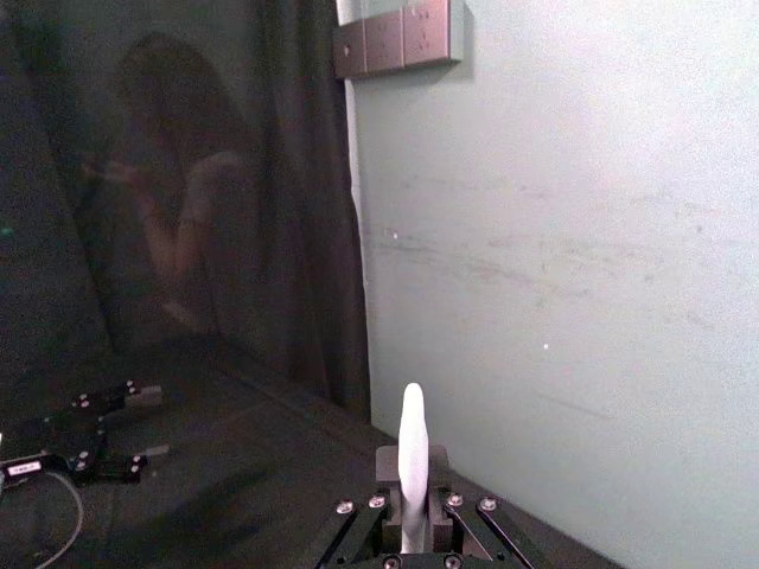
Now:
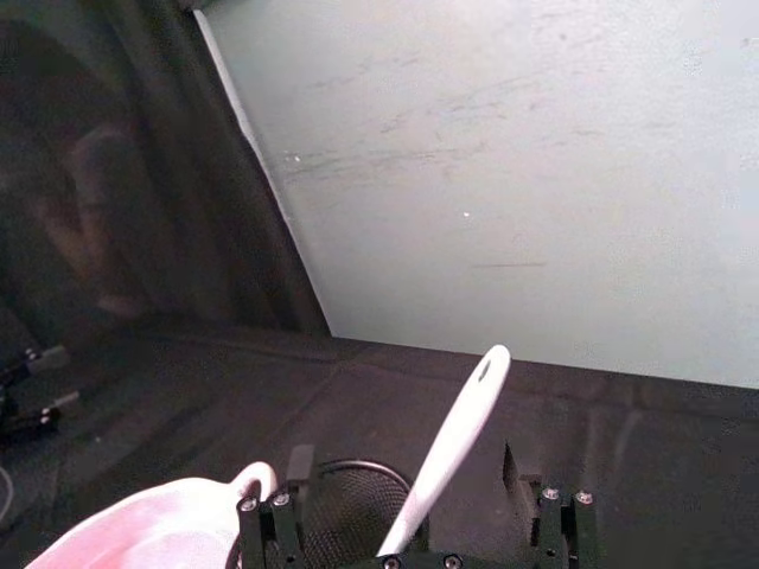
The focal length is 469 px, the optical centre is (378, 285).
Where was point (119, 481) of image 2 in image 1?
[170, 536]
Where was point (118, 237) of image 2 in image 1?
[209, 259]
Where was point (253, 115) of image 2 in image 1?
[366, 183]
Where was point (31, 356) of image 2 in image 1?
[131, 389]
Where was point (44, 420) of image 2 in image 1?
[134, 468]
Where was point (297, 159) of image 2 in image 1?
[394, 236]
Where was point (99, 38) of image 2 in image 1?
[256, 84]
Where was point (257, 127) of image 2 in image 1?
[366, 195]
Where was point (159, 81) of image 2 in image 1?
[294, 132]
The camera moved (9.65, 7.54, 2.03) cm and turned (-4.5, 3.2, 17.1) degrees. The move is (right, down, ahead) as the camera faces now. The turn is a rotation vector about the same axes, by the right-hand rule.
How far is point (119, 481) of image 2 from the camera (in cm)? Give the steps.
Same point in image 1: (170, 536)
Lens distortion: small
Without the rotation = (170, 536) rotated by (4.5, -3.2, -17.1) degrees = (225, 548)
Disparity in x = 225 − 119 = 106 px
Pixels from centre = 225 − 378 = -153 px
Depth = (focal length × move right − pixels from centre × move ahead) ÷ disparity = (469 × 9.65 − (-153) × 2.03) ÷ 106 = (4525.85 − (-310.59)) ÷ 106 = 4836.44 ÷ 106 = 45.6 cm
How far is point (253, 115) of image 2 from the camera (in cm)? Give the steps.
Same point in image 1: (366, 183)
Lens distortion: small
Without the rotation = (366, 183) rotated by (4.5, -3.2, -17.1) degrees = (304, 156)
Disparity in x = 304 − 253 = 51 px
Pixels from centre = 304 − 378 = -74 px
Depth = (focal length × move right − pixels from centre × move ahead) ÷ disparity = (469 × 9.65 − (-74) × 2.03) ÷ 51 = (4525.85 − (-150.22)) ÷ 51 = 4676.07 ÷ 51 = 91.7 cm
